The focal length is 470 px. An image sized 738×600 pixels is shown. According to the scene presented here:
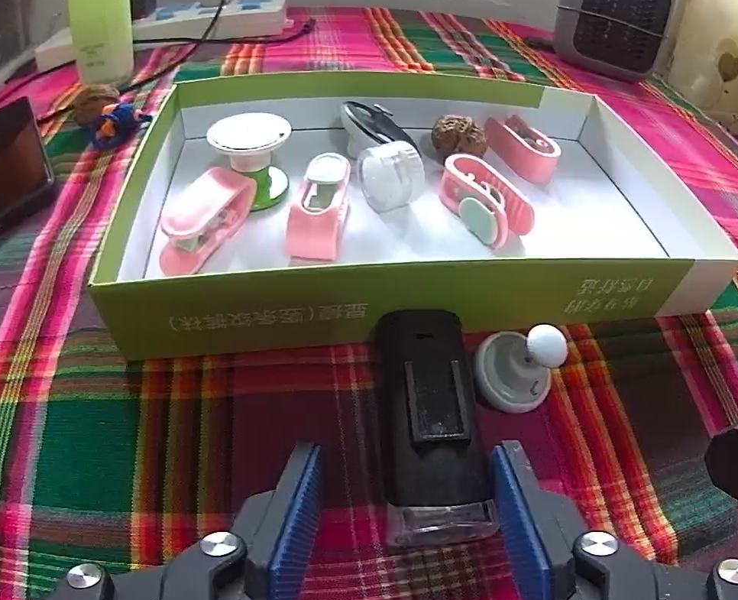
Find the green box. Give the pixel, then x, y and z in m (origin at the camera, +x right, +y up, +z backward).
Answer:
(331, 309), at (-0.011, -0.003, -0.136)

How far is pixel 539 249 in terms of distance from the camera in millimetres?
192

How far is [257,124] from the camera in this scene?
0.182 m

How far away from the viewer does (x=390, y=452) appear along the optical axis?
115mm

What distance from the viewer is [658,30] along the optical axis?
1.142 ft

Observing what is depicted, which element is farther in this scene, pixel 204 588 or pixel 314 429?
pixel 314 429

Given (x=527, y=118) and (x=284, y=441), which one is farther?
(x=527, y=118)

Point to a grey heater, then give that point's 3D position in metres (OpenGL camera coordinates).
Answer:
(617, 14), at (0.230, 0.282, -0.346)

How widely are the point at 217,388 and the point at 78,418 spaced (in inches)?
1.94

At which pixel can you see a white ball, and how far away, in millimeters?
[546,345], 120 millimeters

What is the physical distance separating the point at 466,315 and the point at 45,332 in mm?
154

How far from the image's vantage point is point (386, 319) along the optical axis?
14.1cm

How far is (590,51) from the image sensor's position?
37.9 centimetres

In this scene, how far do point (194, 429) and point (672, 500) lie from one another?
0.153 metres

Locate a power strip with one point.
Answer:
[202,16]

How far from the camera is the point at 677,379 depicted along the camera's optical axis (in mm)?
152

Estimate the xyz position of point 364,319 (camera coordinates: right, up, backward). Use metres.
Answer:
(-0.002, -0.006, -0.142)

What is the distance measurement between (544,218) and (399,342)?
0.116 meters

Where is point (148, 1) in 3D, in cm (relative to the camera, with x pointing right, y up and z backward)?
(-21.7, 28.9, -35.2)

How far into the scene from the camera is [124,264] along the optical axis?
14.2 cm

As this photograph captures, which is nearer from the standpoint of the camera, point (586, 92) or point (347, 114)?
point (347, 114)
